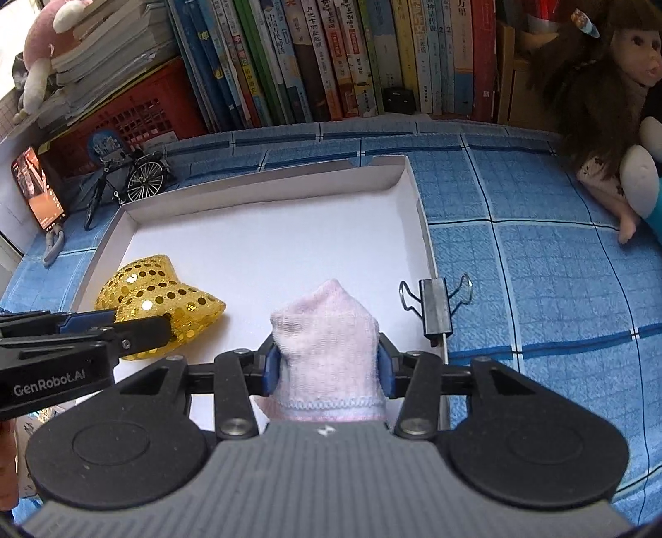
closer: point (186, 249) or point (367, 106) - Point (186, 249).
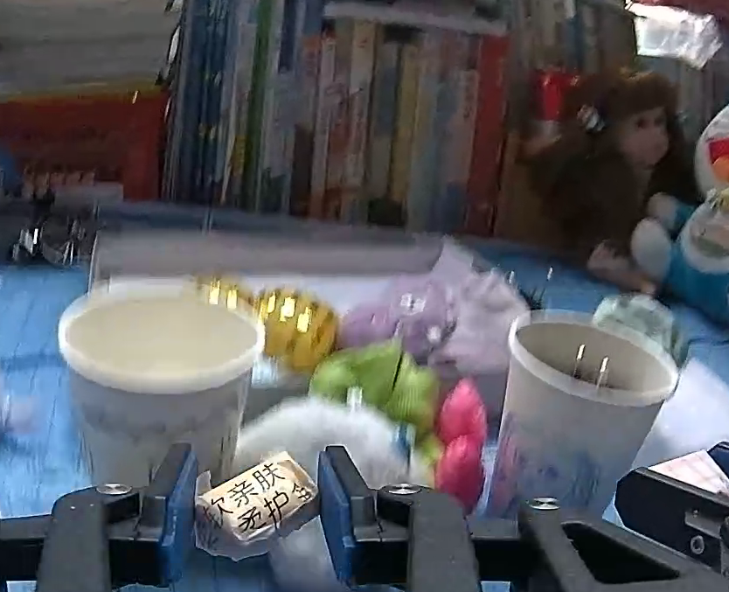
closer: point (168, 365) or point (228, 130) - Point (168, 365).
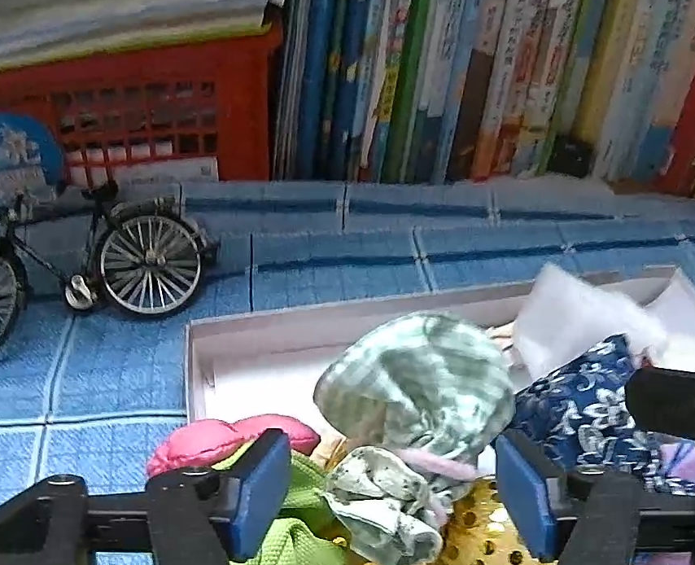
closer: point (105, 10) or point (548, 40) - Point (105, 10).
